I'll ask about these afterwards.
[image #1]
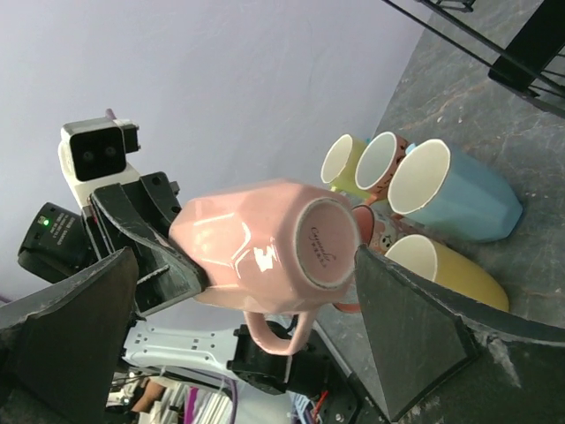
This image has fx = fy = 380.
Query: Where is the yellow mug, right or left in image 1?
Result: right
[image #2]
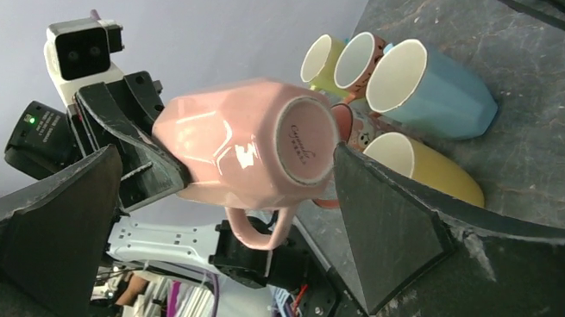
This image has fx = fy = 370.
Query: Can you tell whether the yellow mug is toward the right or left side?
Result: right
